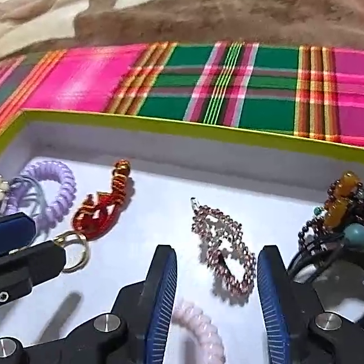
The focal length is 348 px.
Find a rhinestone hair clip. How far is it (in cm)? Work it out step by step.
Location: (223, 248)
Endpoints: (205, 253), (242, 237)
Size in the image = √((242 − 205)² + (253 − 237)²) = 40 px
Real size ≈ 2.0 cm
Distance = focal length × real size / size in the image = 348 × 2.0 / 40 = 17.4 cm
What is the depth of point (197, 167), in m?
0.202
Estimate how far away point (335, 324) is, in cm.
7.6
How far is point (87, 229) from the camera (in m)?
0.181
